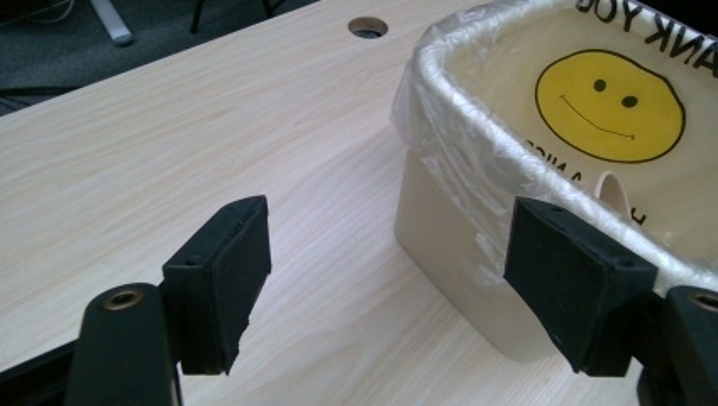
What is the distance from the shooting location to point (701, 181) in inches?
8.75

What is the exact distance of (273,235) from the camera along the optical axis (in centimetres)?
28.1

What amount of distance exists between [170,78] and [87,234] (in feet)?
0.602

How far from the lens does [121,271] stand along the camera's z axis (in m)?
0.259

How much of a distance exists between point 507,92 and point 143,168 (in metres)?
0.299

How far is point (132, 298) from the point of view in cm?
6.6

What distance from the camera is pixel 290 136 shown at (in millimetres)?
340

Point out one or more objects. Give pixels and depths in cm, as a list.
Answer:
- bag [474, 127]: 14.9 cm

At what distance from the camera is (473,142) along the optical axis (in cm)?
15.0

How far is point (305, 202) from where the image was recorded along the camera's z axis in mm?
299

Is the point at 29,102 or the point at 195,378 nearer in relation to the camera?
the point at 195,378

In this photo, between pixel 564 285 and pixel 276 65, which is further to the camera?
pixel 276 65

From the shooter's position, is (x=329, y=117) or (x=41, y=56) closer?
(x=329, y=117)

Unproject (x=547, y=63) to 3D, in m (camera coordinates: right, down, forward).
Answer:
(0.131, -0.097, 0.254)

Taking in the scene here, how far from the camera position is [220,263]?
71 mm

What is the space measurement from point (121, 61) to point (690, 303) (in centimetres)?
165.4

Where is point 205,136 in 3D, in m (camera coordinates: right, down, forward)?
(-0.140, -0.061, 0.334)

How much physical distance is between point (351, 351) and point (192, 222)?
0.509ft
